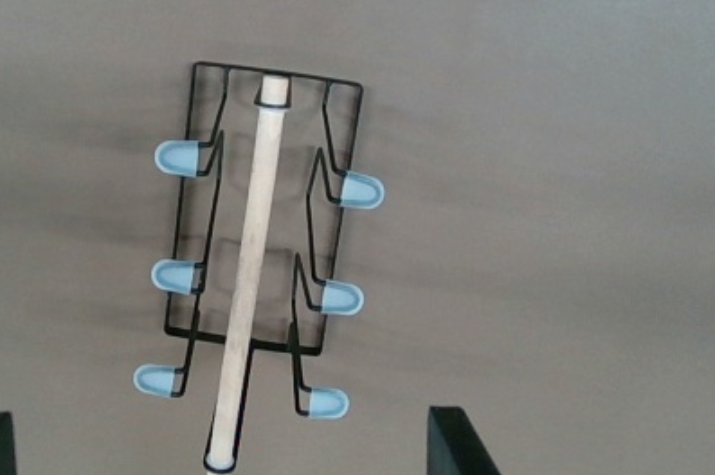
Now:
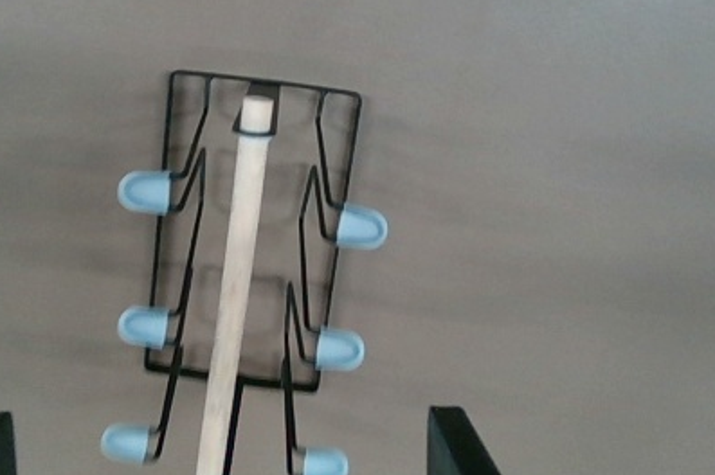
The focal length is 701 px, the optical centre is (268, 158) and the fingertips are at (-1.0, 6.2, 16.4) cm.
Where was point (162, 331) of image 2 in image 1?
[189, 280]
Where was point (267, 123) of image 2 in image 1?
[283, 97]
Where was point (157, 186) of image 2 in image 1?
[187, 153]
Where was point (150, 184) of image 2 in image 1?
[181, 151]
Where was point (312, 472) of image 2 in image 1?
[317, 407]
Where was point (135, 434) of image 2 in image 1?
[163, 372]
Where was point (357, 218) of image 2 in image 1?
[358, 183]
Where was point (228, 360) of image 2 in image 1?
[246, 301]
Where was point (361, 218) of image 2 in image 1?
[361, 183]
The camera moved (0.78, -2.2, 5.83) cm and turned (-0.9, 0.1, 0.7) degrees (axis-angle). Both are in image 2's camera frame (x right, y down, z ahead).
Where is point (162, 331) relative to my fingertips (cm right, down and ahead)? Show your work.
Same point in image 1: (189, 280)
Lens distortion: small
Corrected for the turn = (189, 280) rotated by (0.9, -0.1, -0.7) degrees = (189, 270)
Disparity in y = 270 − 331 = -61 px
Pixels from centre = 270 − 158 = 112 px
Depth = (focal length × move down − pixels from centre × move ahead) ÷ disparity = (701 × (-2.2) − 112 × 5.83) ÷ (-61) = (-1542.2 − 652.96) ÷ (-61) = -2195.16 ÷ (-61) = 36.0 cm
Right of the camera = (x − centre x) × depth ÷ focal length = (162 − 268) × 36.0 ÷ 701 = -5.4 cm
Down from the camera = (y − centre y) × depth ÷ focal length = (331 − 158) × 36.0 ÷ 701 = 8.9 cm
Offset = (right, down, depth) − fingertips = (-5.4, 8.9, 36.0) − (-1.0, 6.2, 16.4) = (-4.4, 2.7, 19.6) cm
Would closing now pinch that exact spot? no
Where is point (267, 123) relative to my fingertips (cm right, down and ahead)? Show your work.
Same point in image 1: (283, 97)
Lens distortion: small
Corrected for the turn = (283, 97) rotated by (0.9, -0.1, -0.7) degrees = (281, 86)
Disparity in y = 86 − 123 = -37 px
Pixels from centre = 86 − 158 = -72 px
Depth = (focal length × move down − pixels from centre × move ahead) ÷ disparity = (701 × (-2.2) − (-72) × 5.83) ÷ (-37) = (-1542.2 − (-419.76)) ÷ (-37) = -1122.44 ÷ (-37) = 30.3 cm
Right of the camera = (x − centre x) × depth ÷ focal length = (267 − 268) × 30.3 ÷ 701 = 0.0 cm
Down from the camera = (y − centre y) × depth ÷ focal length = (123 − 158) × 30.3 ÷ 701 = -1.5 cm
Offset = (right, down, depth) − fingertips = (0.0, -1.5, 30.3) − (-1.0, 6.2, 16.4) = (1.0, -7.7, 13.9) cm
Would closing now pinch that exact spot? no
